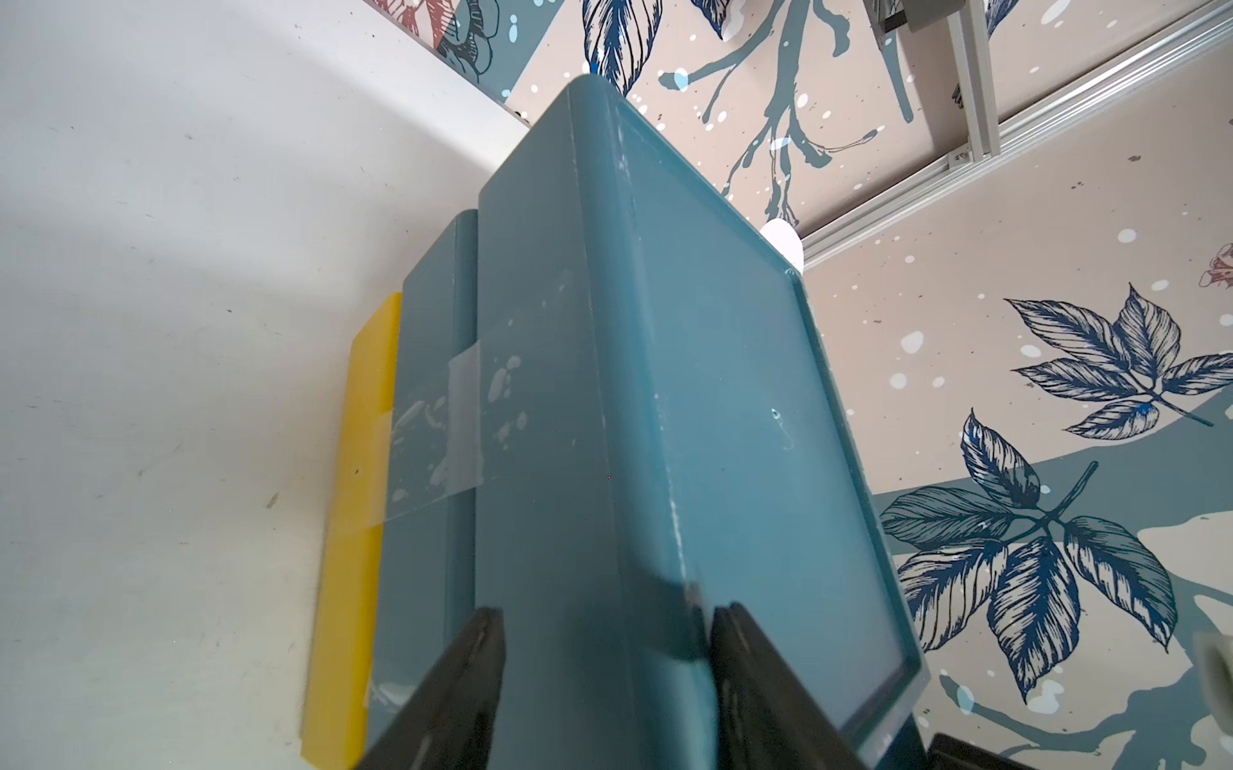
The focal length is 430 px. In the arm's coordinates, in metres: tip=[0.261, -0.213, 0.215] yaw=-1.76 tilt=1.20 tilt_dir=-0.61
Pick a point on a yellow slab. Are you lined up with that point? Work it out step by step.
Yellow slab: pixel (336, 712)
Where the gripper would land if it went straight down: (609, 620)
Offset right in the picture ≈ 0.003 m
Offset up in the picture ≈ -0.025 m
Picture right, in the arm's axes = (cos(yaw), sin(yaw)) = (cos(-1.76), sin(-1.76)) = (-0.188, -0.982)
Picture up, in the arm's axes = (-sin(yaw), cos(yaw)) = (0.982, -0.188)
Move = offset right × picture right + offset up × picture up = 0.003 × (-0.188, -0.982) + (-0.025) × (0.982, -0.188) = (-0.025, 0.002) m
New position = tip + move = (0.261, -0.213) + (-0.025, 0.002) = (0.236, -0.211) m
Length of the move = √((-0.025)² + 0.002²) = 0.025 m
Lined up (within 0.02 m)? 0.025 ≥ 0.02, so no
